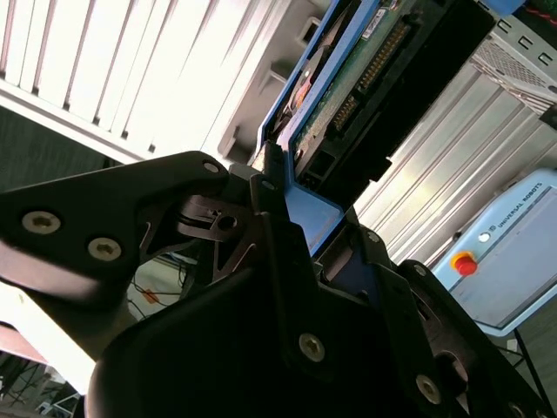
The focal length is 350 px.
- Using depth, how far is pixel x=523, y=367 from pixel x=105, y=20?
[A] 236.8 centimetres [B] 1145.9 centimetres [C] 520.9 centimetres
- A
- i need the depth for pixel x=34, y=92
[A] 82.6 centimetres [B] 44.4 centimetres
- B
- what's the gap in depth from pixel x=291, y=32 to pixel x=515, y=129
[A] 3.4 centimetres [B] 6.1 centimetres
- B
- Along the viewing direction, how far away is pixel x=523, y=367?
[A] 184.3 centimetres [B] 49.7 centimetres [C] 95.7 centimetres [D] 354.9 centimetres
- A
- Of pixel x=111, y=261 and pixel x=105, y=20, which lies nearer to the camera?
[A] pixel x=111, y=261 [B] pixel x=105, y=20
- A
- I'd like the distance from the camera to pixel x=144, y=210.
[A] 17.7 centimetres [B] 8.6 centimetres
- B
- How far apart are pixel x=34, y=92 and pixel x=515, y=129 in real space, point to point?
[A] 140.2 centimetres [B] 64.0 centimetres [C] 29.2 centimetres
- B
